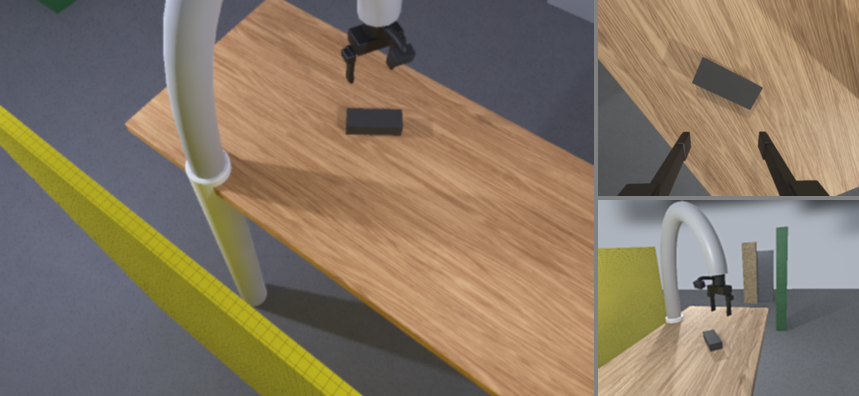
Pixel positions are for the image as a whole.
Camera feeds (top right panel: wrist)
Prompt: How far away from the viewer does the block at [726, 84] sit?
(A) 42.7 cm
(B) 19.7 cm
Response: (B) 19.7 cm

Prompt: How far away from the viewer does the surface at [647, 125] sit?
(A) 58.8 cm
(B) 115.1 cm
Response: (B) 115.1 cm

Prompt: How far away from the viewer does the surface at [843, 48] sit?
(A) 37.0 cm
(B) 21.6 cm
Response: (B) 21.6 cm

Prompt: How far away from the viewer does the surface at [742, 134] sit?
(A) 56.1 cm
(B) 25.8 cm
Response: (B) 25.8 cm

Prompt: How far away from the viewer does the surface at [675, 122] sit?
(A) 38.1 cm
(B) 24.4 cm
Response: (B) 24.4 cm

